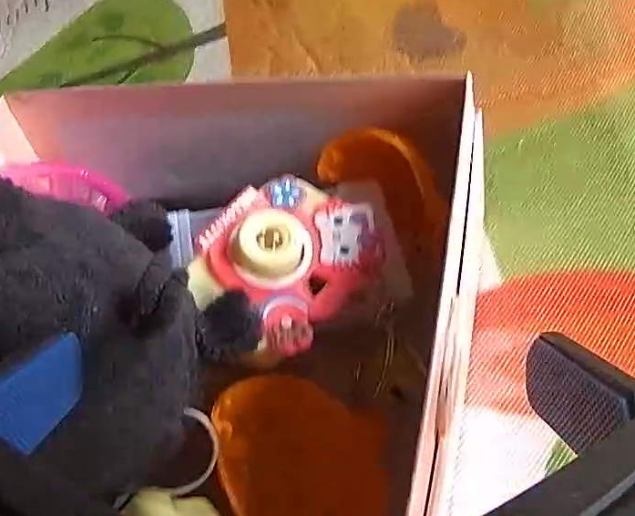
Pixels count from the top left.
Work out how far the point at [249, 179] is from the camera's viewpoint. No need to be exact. 10 inches
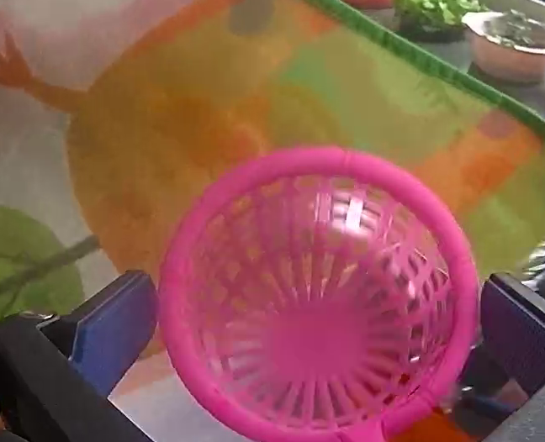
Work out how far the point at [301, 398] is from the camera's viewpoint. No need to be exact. 5 inches
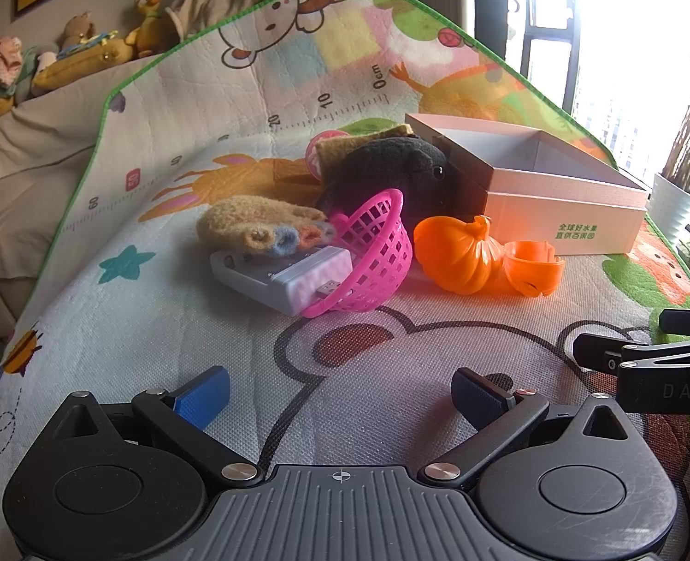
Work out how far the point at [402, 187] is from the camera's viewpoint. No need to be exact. 9 inches
